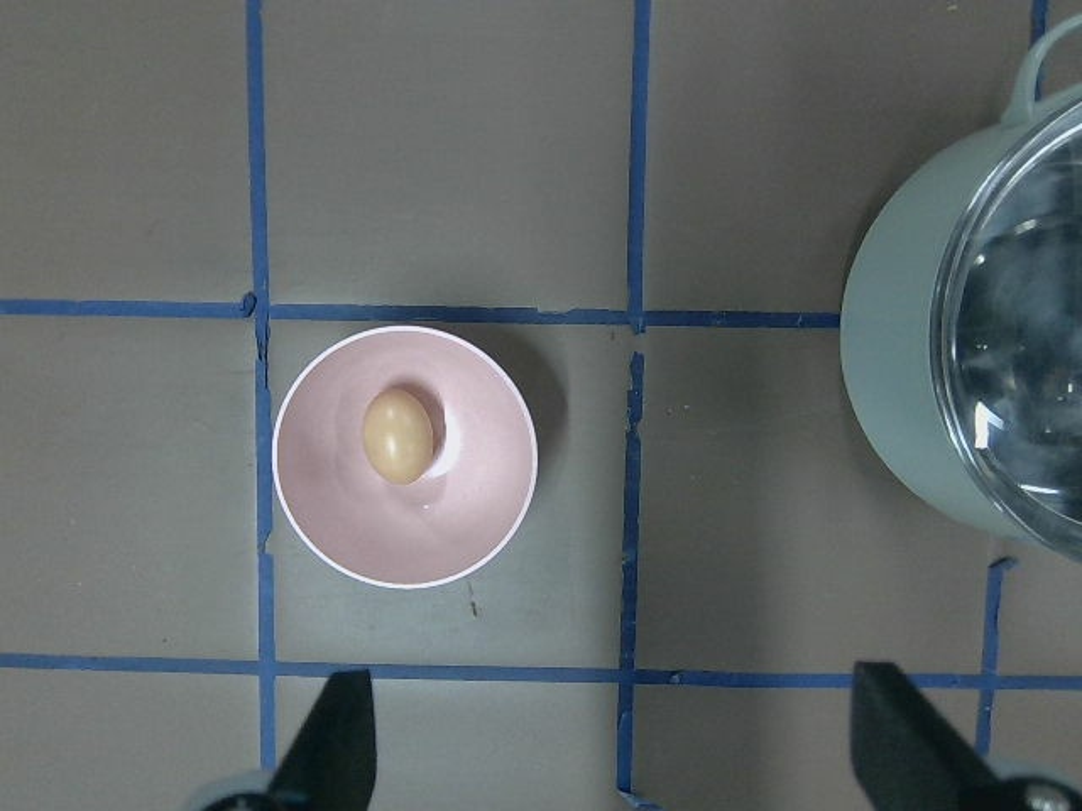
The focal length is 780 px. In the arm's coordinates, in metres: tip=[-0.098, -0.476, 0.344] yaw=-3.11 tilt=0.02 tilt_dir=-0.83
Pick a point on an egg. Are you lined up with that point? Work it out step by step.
Egg: pixel (399, 448)
Spot straight below the gripper: (572, 448)
Error right in the picture: about -0.105 m
Error up in the picture: about 0.005 m
Picture right, in the arm's axes = (cos(yaw), sin(yaw)) = (cos(-3.11), sin(-3.11)) = (-1.000, -0.032)
Picture up, in the arm's axes = (-sin(yaw), cos(yaw)) = (0.032, -1.000)
Move = error right * picture right + error up * picture up = -0.105 * (-1.000, -0.032) + 0.005 * (0.032, -1.000) = (0.105, -0.002) m
Goal = tip + move = (-0.098, -0.476) + (0.105, -0.002) = (0.007, -0.478) m
Distance to move = sqrt(0.105^2 + (-0.002)^2) = 0.105 m
Lined up (within 0.02 m)? 0.105 >= 0.02, so no
